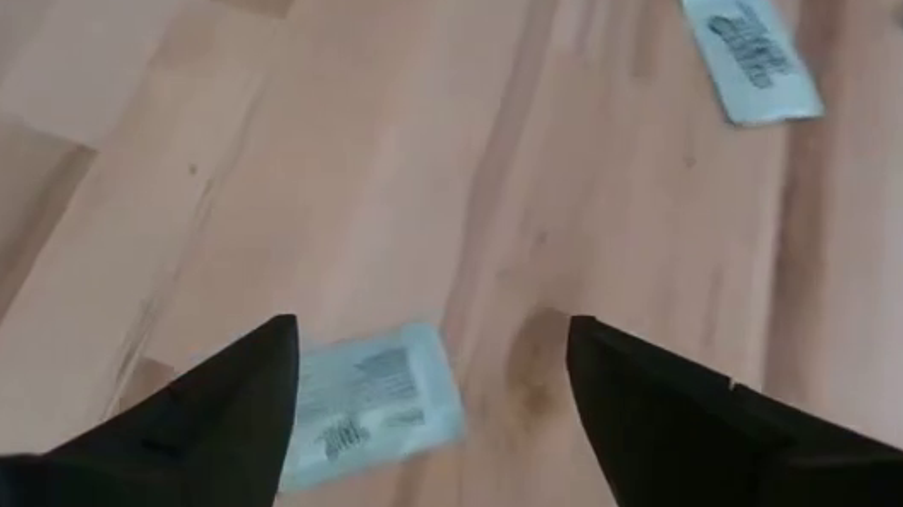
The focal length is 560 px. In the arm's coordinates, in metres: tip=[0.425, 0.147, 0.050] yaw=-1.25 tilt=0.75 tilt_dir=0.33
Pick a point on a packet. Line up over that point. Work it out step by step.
Packet: pixel (366, 402)
Where the gripper would land: (429, 376)
Gap right in the image: about -0.017 m
Gap up in the image: about -0.008 m
Image right, in the arm's axes = (cos(yaw), sin(yaw)) = (cos(-1.25), sin(-1.25)) = (0.315, -0.949)
Image up, in the arm's axes = (-sin(yaw), cos(yaw)) = (0.949, 0.315)
Move = gap right * image right + gap up * image up = -0.017 * (0.315, -0.949) + (-0.008) * (0.949, 0.315) = (-0.013, 0.014) m
Target = tip + move = (0.425, 0.147) + (-0.013, 0.014) = (0.412, 0.161) m
Distance to move = sqrt((-0.013)^2 + 0.014^2) = 0.019 m
Lined up before moving (within 0.02 m)? 0.019 < 0.02, so yes
